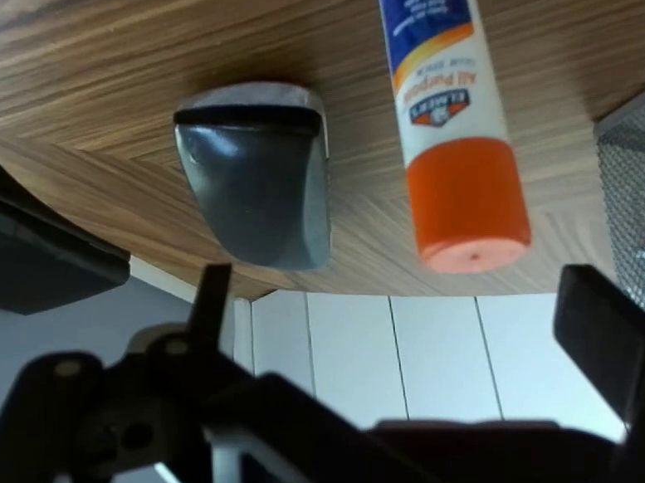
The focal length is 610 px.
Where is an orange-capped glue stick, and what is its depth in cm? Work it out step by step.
Position in the image: (449, 82)
Edge pixels: (395, 103), (495, 82)
Span in pixels = √((495 - 395)² + (103 - 82)²) = 102 px
Real span ≈ 2.7 cm
Distance from the camera = focal length · real span / span in pixels = 610 · 2.7 / 102 = 16.1 cm
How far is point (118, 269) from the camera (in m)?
1.923
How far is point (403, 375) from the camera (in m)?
2.832
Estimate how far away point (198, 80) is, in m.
0.251
